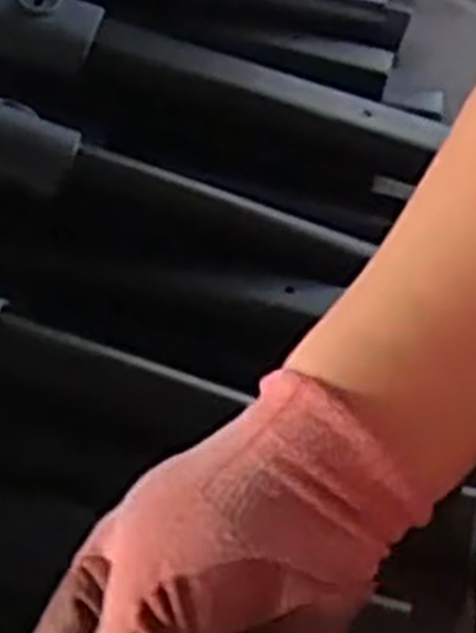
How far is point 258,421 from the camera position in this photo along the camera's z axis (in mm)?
343

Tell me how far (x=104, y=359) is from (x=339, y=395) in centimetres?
20.5

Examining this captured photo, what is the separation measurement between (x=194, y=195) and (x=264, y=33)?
0.503 feet

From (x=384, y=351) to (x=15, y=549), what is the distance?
0.239 meters

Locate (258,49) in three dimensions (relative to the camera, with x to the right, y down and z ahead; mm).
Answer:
(13, -167, 675)

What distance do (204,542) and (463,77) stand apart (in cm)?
51.3

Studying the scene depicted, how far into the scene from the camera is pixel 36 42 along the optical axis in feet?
2.012

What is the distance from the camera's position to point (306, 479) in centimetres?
33.4

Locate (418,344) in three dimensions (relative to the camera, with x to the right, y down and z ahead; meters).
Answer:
(0.055, 0.008, 0.342)

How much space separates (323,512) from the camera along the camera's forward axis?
0.335 metres

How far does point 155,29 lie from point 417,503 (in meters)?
0.392

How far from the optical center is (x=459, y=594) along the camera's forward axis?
0.539 meters

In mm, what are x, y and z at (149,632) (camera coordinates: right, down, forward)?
(-26, 91, 327)

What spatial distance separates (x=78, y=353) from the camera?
51.7 cm

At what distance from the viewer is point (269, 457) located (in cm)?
33.3

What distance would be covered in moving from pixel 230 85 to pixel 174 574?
0.379 m

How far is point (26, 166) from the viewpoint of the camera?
562mm

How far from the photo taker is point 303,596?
335mm
